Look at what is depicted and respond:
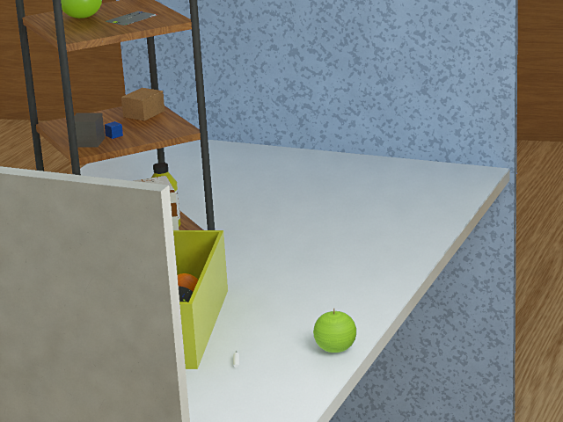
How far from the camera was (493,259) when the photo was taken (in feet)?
10.822

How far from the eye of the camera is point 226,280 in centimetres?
269.0

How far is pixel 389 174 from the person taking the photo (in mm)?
3205

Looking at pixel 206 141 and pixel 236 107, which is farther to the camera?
pixel 236 107

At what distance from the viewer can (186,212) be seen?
10.063 feet

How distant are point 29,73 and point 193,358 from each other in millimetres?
767

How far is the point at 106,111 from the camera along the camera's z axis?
2976 millimetres

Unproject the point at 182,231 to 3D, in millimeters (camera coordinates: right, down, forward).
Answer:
(-179, 37, 2665)

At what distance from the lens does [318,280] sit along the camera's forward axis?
107.21 inches

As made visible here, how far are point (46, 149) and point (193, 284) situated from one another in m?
3.165

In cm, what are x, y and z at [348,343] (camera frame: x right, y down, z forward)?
(11.1, 21.9, 243.5)

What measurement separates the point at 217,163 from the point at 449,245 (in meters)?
0.695

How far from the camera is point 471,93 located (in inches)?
124.82

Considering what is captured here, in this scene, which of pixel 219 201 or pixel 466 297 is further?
pixel 466 297

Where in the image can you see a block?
[89, 129]

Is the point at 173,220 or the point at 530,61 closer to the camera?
the point at 173,220

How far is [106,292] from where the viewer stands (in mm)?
1769

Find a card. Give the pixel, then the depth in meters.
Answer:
(131,18), 2.786 meters

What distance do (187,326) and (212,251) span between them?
0.214 metres
